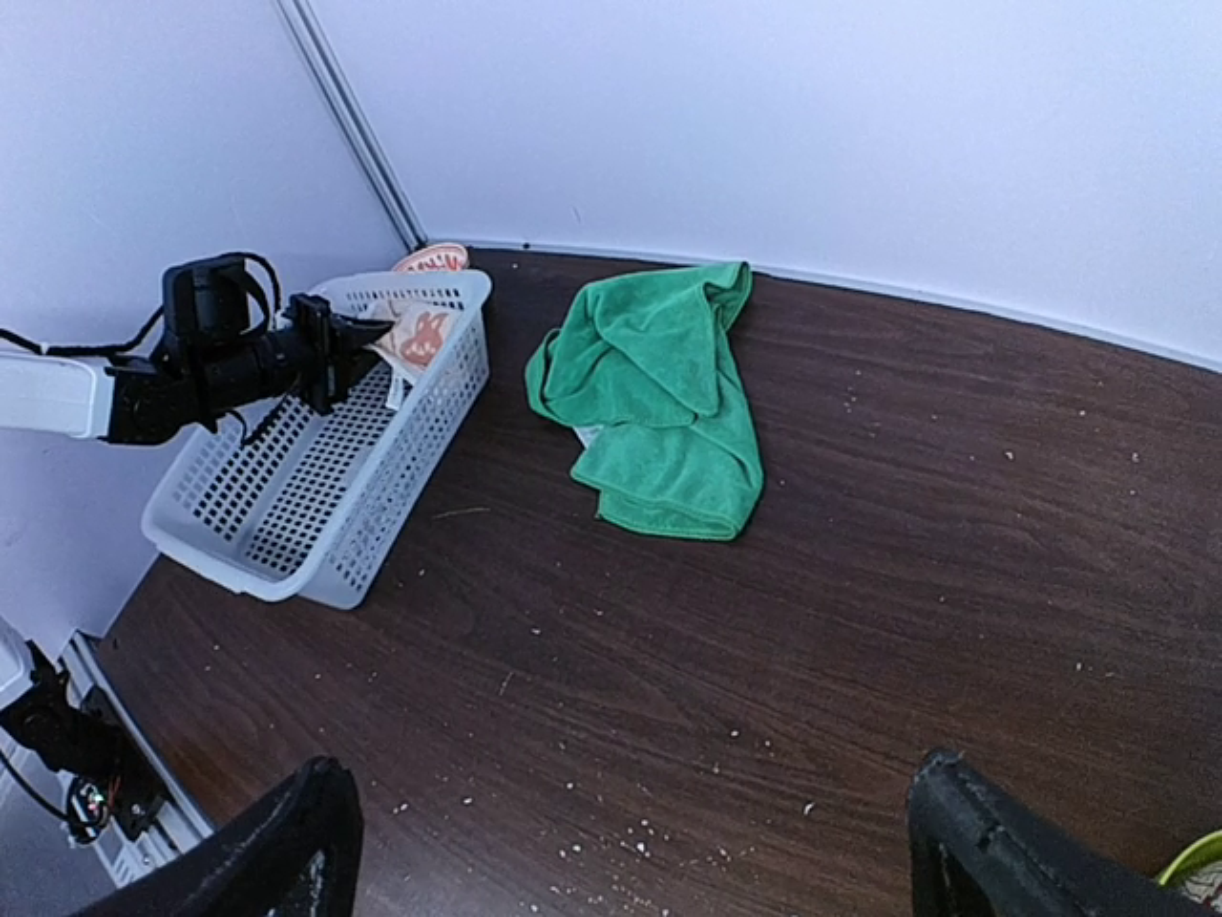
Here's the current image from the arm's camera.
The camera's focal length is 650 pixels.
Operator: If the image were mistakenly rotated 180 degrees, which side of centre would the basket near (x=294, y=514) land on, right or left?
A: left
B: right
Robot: B
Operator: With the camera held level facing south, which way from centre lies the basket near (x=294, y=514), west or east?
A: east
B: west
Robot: A
